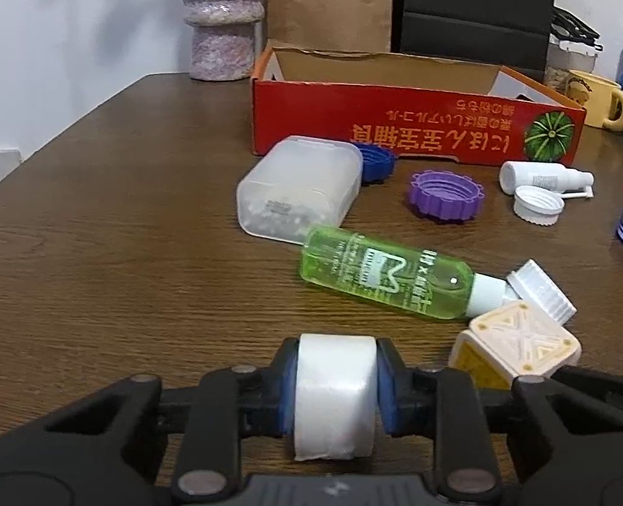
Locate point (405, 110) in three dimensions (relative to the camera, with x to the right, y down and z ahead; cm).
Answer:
(8.3, -12.7, 39.0)

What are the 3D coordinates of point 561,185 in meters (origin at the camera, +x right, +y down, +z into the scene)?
(0.221, -0.058, 0.362)

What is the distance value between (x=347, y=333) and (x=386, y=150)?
0.21 metres

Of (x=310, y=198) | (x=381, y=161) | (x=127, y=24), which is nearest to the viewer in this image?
(x=310, y=198)

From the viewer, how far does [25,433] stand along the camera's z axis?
0.07 metres

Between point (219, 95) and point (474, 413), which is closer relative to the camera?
point (474, 413)

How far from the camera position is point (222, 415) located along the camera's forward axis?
0.08 metres

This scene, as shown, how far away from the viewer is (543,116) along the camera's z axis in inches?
15.45

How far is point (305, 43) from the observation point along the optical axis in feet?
2.31

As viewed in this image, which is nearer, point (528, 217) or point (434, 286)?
point (434, 286)

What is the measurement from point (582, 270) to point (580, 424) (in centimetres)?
23.6

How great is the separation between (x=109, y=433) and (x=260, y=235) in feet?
0.75

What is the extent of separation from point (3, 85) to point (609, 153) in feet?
3.71

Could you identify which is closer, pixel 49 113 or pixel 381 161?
pixel 381 161

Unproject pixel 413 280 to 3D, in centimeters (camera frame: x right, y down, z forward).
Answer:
(4.9, 1.3, 22.0)

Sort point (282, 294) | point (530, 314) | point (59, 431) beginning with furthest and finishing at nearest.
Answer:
1. point (282, 294)
2. point (530, 314)
3. point (59, 431)

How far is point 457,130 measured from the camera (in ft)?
1.32

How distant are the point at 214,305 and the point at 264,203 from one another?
0.08m

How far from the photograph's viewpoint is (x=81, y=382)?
0.19 m

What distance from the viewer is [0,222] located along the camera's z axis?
302mm

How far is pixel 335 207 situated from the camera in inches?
11.05

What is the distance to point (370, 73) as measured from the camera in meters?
0.59

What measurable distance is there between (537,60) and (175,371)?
73.4 centimetres
